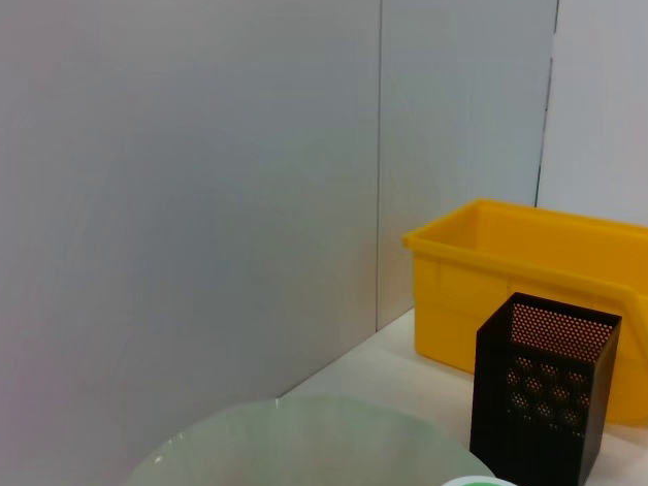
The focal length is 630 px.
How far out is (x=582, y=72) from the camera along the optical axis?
83.0cm

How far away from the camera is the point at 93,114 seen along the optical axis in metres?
0.340

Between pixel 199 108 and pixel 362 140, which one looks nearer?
pixel 199 108

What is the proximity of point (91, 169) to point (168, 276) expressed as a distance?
0.089 metres

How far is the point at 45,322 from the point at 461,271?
316 millimetres

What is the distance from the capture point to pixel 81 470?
0.383m

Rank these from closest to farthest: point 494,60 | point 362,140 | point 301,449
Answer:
point 301,449, point 362,140, point 494,60

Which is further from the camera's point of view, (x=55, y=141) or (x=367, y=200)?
(x=367, y=200)

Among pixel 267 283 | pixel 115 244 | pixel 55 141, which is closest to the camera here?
pixel 55 141

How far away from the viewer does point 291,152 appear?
47.3cm

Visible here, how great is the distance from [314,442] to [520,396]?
0.136m

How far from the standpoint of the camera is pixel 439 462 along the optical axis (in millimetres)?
385

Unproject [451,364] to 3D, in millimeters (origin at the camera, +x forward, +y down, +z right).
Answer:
(564, 109, 114)

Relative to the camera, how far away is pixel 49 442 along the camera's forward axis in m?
0.362

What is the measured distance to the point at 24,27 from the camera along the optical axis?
303 millimetres

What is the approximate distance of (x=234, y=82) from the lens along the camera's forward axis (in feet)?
1.363

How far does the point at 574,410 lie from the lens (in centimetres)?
38.0

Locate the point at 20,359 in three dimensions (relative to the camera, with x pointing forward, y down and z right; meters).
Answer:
(0.337, 0.062, -0.162)

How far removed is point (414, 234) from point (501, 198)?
316 mm

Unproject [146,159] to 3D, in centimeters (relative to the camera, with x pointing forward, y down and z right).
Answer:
(37.3, -5.0, -10.5)

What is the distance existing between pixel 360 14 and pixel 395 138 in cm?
12.1

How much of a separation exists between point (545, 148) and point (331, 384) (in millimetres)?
520

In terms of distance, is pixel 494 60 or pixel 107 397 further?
pixel 494 60
